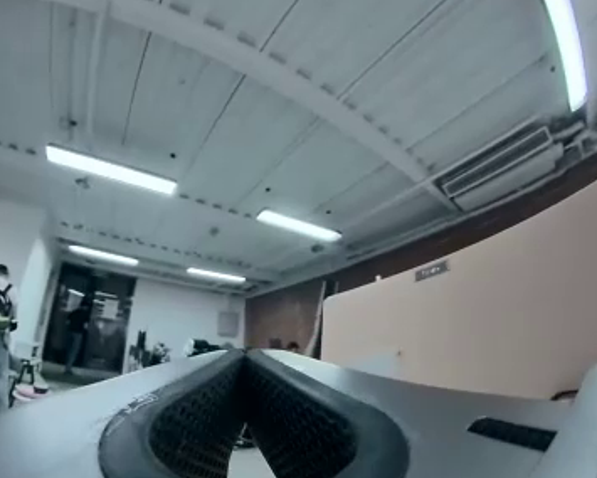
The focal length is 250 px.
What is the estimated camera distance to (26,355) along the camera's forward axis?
2.03m

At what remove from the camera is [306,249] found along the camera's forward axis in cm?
462.9

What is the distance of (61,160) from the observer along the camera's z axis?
1464 mm

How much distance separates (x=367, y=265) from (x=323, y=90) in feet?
10.69

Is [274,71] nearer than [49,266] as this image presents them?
Yes

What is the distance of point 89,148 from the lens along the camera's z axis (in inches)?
68.94

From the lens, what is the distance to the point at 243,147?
2.28 m

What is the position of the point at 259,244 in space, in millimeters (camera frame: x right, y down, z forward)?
(-648, 104, 4305)

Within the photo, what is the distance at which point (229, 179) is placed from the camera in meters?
2.68

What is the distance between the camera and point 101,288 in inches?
150.26

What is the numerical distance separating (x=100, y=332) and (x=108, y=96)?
4.15 meters

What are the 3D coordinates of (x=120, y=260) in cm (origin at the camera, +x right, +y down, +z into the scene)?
(-308.4, 41.3, 375.6)

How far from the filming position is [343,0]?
1.22 metres

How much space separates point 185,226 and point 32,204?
2391mm

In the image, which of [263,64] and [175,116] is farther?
[175,116]

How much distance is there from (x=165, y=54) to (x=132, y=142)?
1.00m

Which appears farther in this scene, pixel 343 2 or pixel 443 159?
pixel 443 159
